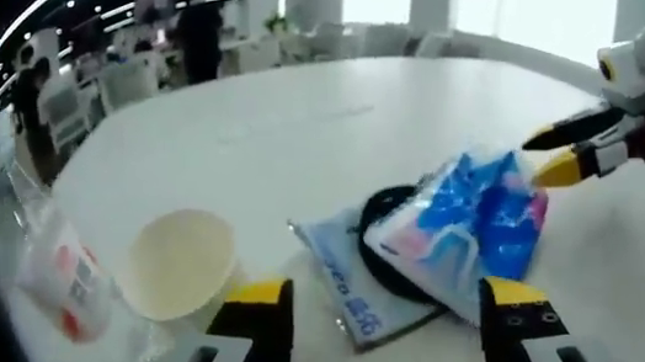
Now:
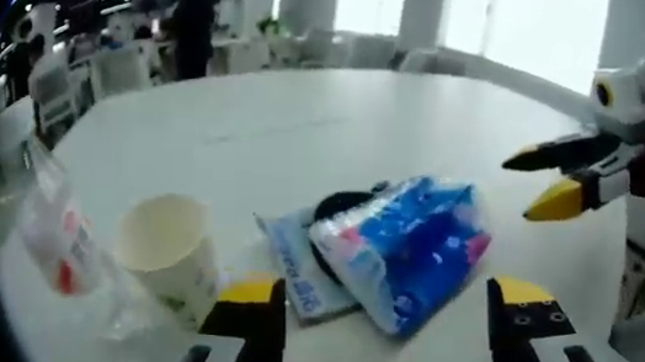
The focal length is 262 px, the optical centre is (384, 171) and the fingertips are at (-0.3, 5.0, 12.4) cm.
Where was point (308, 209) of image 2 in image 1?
[353, 211]
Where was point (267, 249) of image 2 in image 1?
[311, 263]
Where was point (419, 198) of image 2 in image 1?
[464, 178]
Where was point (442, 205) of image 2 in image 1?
[486, 181]
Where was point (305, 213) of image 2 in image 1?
[352, 216]
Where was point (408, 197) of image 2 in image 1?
[454, 178]
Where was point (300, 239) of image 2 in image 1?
[348, 247]
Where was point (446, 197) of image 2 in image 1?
[488, 171]
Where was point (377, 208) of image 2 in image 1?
[428, 197]
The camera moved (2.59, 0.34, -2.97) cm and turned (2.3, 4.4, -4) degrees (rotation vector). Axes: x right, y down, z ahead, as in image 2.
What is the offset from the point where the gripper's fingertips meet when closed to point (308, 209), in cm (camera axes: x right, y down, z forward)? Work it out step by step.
Same point in image 1: (353, 211)
Lens distortion: too large to triangulate
Estimated depth: about 25.8 cm
Right of the camera: about -7.8 cm
Down from the camera: about 3.9 cm
Offset = (right, down, depth) - fingertips = (-7.8, 3.9, 25.8) - (-0.3, 5.0, 12.4) = (-7.5, -1.1, 13.4) cm
Would closing now pinch that exact spot? no
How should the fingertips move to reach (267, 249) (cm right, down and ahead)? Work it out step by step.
Same point in image 1: (311, 263)
Lens distortion: too large to triangulate
Estimated depth: about 21.6 cm
Right of the camera: about -10.7 cm
Down from the camera: about 7.2 cm
Offset = (right, down, depth) - fingertips = (-10.7, 7.2, 21.6) - (-0.3, 5.0, 12.4) = (-10.4, 2.2, 9.2) cm
Would closing now pinch that exact spot? no
